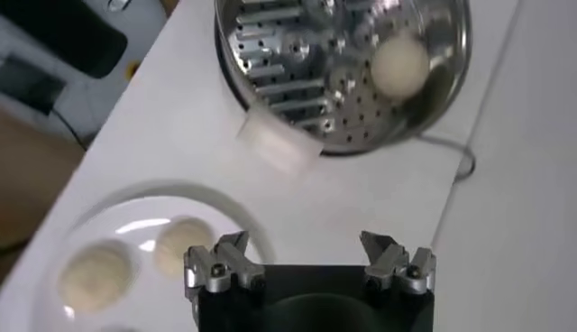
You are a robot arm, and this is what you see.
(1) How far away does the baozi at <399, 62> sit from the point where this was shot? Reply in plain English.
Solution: It's about 36.1 cm away.
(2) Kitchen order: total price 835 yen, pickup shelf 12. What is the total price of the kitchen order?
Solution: 835 yen
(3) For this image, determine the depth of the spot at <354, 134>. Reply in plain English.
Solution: Around 38.0 cm.
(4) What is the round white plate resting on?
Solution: A white tabletop
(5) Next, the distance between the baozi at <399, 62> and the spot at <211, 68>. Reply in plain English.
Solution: Straight line: 29.6 cm.
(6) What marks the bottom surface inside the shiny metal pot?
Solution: It is perforated with small round holes and long slots.
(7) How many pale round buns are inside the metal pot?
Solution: One
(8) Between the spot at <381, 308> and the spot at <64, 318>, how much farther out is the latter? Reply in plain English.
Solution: Around 27.7 cm, I think.
